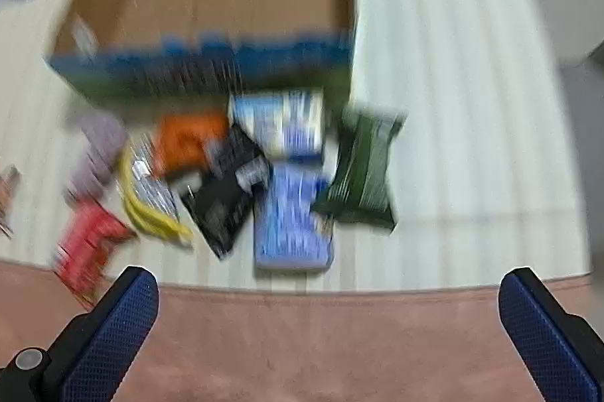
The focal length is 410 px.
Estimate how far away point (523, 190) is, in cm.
39.1
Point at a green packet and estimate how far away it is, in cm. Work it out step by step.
Location: (358, 195)
Edge pixels: (352, 222), (369, 113)
Size in pixels = √((369 − 352)² + (222 − 113)²) = 110 px
Real size ≈ 10.4 cm
Distance = focal length × real size / size in pixels = 410 × 10.4 / 110 = 38.8 cm
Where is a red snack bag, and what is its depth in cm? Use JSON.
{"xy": [93, 234], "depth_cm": 37.1}
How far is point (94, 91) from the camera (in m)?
0.422
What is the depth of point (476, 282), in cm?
36.2
